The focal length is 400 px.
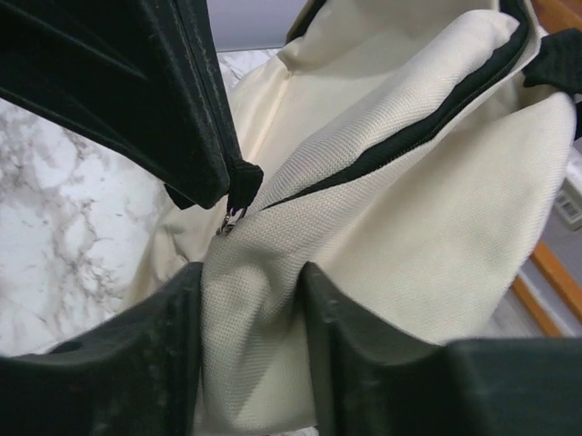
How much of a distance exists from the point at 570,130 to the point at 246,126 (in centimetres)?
20.2

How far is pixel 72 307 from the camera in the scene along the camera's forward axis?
1.204ft

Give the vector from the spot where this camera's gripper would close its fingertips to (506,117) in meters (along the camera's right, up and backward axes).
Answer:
(0.098, 0.059, -0.011)

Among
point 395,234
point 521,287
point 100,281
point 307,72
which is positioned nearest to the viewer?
point 395,234

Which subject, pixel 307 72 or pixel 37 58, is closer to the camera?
pixel 37 58

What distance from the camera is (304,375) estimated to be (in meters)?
0.125

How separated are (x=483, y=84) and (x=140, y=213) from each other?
0.391 m

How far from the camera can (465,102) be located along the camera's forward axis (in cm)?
13.6

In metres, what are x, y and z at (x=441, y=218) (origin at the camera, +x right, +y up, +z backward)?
(0.053, 0.000, -0.144)

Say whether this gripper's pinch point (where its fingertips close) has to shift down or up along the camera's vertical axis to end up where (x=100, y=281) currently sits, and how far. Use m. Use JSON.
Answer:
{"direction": "down", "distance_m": 0.045}

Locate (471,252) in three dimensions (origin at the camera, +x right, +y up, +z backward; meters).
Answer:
(0.061, -0.012, -0.137)

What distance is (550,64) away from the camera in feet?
0.560

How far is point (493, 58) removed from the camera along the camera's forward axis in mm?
149

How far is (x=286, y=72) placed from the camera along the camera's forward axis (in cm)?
33.0

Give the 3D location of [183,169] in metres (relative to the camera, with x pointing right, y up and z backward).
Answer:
(-0.029, 0.013, -0.104)

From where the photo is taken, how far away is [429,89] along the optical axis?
127 mm

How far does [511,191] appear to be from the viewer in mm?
142

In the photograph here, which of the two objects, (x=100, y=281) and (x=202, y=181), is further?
(x=100, y=281)

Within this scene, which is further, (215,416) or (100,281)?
(100,281)

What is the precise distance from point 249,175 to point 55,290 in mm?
349

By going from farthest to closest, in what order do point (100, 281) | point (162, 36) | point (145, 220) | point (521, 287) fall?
point (521, 287)
point (145, 220)
point (100, 281)
point (162, 36)

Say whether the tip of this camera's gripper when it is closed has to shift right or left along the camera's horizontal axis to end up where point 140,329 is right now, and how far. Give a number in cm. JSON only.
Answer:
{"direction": "left", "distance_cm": 1.8}

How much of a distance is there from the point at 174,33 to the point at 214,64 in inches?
0.56

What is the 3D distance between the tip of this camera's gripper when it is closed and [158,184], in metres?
0.366

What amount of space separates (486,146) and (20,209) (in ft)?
1.457

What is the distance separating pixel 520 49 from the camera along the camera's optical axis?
0.161m

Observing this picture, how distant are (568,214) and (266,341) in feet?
1.310
